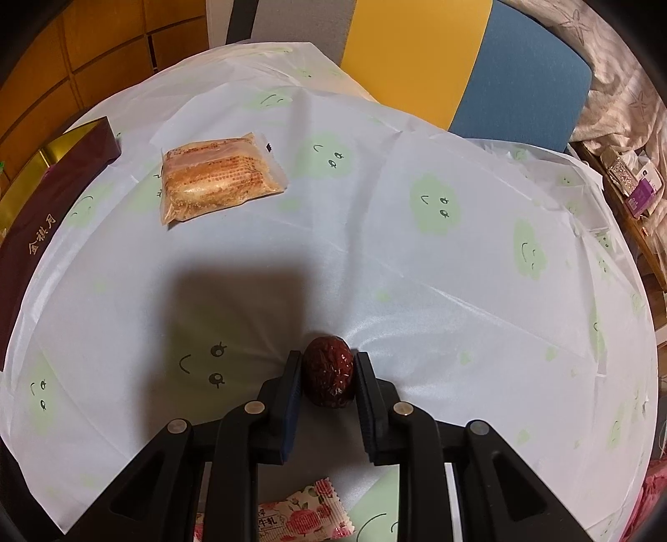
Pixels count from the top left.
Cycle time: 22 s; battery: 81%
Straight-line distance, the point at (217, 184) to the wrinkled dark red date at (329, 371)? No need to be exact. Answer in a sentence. The distance separating the point at (217, 184) and the wrinkled dark red date at (329, 371) is roughly 0.13 m.
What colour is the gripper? The gripper is black.
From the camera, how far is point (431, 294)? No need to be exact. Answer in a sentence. Seen from the camera, point (431, 294) lies at a depth of 0.14 m.
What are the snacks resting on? They are on a table covered with a pale cloth printed with smiley faces.
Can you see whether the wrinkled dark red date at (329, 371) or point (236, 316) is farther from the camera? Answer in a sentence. In this photo, of the wrinkled dark red date at (329, 371) and point (236, 316), the more distant one is point (236, 316).
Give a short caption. Gripper reaching for a wrinkled date
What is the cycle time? The cycle time is 22 s.
